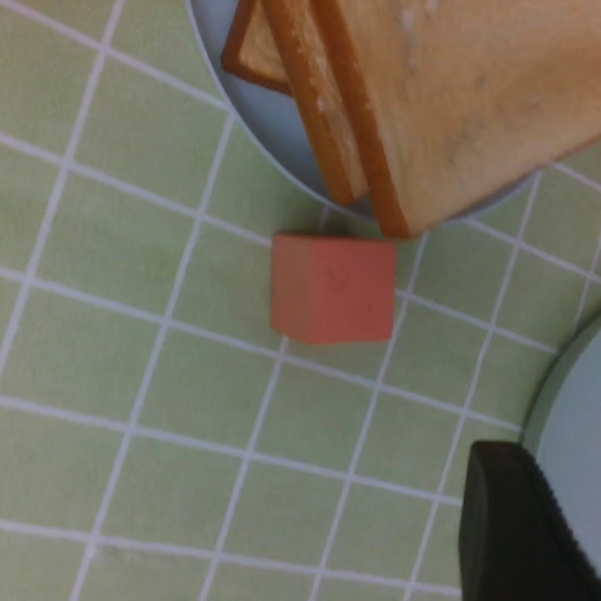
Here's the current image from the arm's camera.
1. Could you estimate how far the coral cube located at (335, 272) is from the camera?
(a) 12.1 cm
(b) 25.7 cm
(c) 54.6 cm
(d) 116.3 cm
b
2. How wide do my fingers need to spread to hold the coral cube located at (335, 272)?
(a) 4.5 cm
(b) 6.3 cm
a
3. What is the distance between the camera and the slice located at (249, 53)?
(a) 6.1 cm
(b) 25.1 cm
(c) 3.0 cm
(d) 12.3 cm
b
